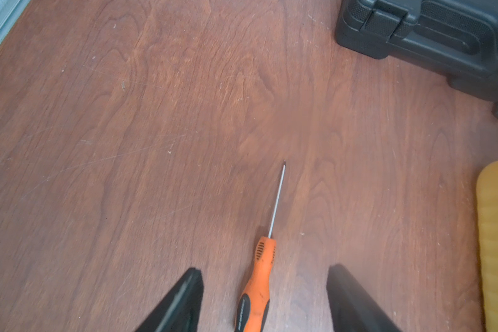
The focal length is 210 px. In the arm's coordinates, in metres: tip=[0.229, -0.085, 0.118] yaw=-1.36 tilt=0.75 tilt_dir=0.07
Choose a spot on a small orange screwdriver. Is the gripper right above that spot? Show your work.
Small orange screwdriver: pixel (264, 259)
Where the gripper would land: (252, 242)
Offset right in the image ≈ 0.010 m
Offset up in the image ≈ -0.011 m
Image right, in the arm's axes = (cos(yaw), sin(yaw)) = (cos(-1.36), sin(-1.36)) = (0.209, -0.978)
Image up, in the arm's axes = (-sin(yaw), cos(yaw)) = (0.978, 0.209)
Move = offset right · image right + offset up · image up = 0.010 · (0.209, -0.978) + (-0.011) · (0.978, 0.209) = (-0.009, -0.012) m
Goal = tip + move = (0.229, -0.085) + (-0.009, -0.012) = (0.220, -0.097) m
Distance to move = √((-0.009)² + (-0.012)²) = 0.015 m
Lined up (within 0.02 m)? 0.015 < 0.02, so yes
